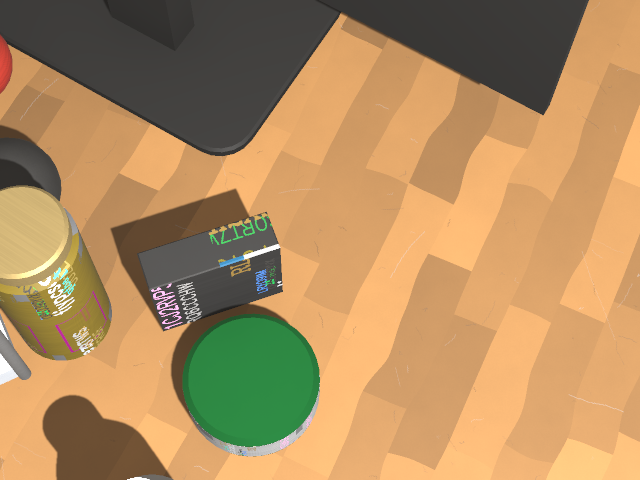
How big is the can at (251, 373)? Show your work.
Real size ≈ 8.8 cm
Edge pixels: (251, 314), (251, 456)
Size in pixels = 456 - 314 = 142 px
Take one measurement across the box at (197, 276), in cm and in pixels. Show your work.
Real size ≈ 8.2 cm
Edge pixels: (150, 292), (279, 249)
Size in pixels = √((279 - 150)² + (292 - 249)²) = 136 px
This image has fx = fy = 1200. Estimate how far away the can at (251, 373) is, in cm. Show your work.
Distance from the camera = focal length · real size / size in pixels = 1200 · 8.8 / 142 = 74.4 cm
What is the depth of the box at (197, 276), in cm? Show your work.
Distance from the camera = focal length · real size / size in pixels = 1200 · 8.2 / 136 = 72.4 cm
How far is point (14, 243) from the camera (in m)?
0.65
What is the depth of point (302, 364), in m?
0.74
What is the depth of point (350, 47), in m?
0.87
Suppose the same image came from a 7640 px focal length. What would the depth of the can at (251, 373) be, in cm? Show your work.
Distance from the camera = focal length · real size / size in pixels = 7640 · 8.8 / 142 = 473.5 cm
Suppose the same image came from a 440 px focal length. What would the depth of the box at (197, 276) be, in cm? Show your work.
Distance from the camera = focal length · real size / size in pixels = 440 · 8.2 / 136 = 26.5 cm
